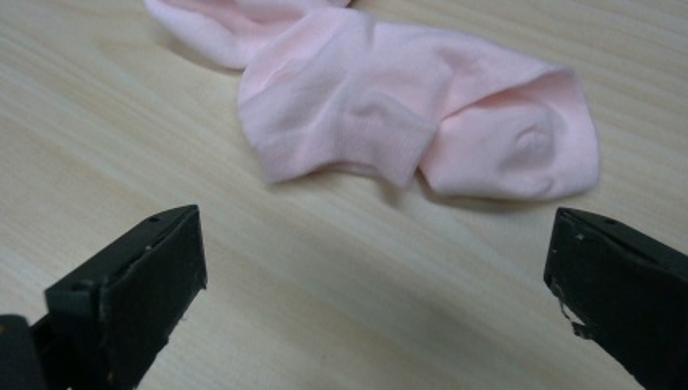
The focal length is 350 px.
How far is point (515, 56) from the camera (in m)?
0.138
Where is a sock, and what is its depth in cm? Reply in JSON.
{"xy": [226, 28], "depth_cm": 16.6}
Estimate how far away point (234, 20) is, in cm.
16.7
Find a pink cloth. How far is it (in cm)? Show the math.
Pixel: (375, 98)
Opposite edges: (241, 87), (587, 113)
Apparent span = sqrt((587 - 241)**2 + (113 - 87)**2) = 347 px
Real span ~ 14.6 cm
Depth = focal length * real span / apparent span = 350 * 14.6 / 347 = 14.7 cm
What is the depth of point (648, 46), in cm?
16.0
